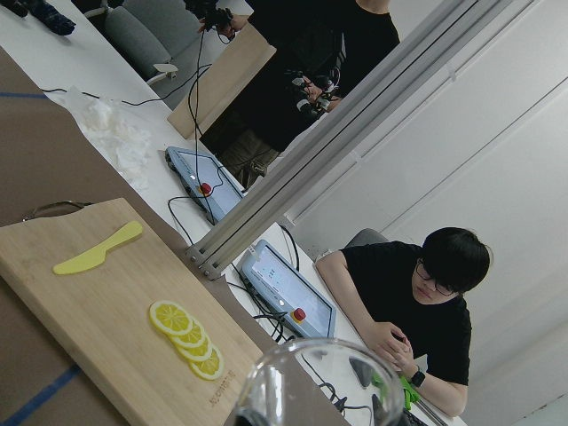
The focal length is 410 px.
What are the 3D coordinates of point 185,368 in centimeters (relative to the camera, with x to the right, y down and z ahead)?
(-11.9, 18.9, 49.5)

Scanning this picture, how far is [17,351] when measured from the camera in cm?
38.3

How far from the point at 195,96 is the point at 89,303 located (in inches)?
36.88

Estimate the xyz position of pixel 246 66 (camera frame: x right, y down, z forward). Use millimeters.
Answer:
(-116, -434, 1223)

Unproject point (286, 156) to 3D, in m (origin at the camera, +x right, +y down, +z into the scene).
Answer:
(0.002, -0.082, 0.610)

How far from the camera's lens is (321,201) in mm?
2583

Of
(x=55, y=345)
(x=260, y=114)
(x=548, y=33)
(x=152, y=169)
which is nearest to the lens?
(x=55, y=345)

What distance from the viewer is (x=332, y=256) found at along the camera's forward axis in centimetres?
135.2

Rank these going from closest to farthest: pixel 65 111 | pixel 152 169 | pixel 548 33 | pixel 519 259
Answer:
1. pixel 65 111
2. pixel 152 169
3. pixel 548 33
4. pixel 519 259

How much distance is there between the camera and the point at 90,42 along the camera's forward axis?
50.73 inches

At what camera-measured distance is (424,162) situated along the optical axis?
7.852ft

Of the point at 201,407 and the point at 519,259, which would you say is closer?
the point at 201,407

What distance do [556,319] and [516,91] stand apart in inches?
48.15

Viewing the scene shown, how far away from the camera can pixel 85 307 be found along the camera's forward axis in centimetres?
45.1

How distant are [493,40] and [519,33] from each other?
0.125 meters

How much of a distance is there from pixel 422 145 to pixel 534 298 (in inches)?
44.52

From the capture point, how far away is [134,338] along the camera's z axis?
1.544 ft

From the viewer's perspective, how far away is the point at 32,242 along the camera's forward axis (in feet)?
1.499

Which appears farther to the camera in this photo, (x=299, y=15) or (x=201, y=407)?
(x=299, y=15)

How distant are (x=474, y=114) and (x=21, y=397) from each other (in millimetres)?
2407

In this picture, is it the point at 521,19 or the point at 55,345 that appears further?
the point at 521,19

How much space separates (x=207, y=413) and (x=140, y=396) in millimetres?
87

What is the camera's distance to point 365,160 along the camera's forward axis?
96.99 inches
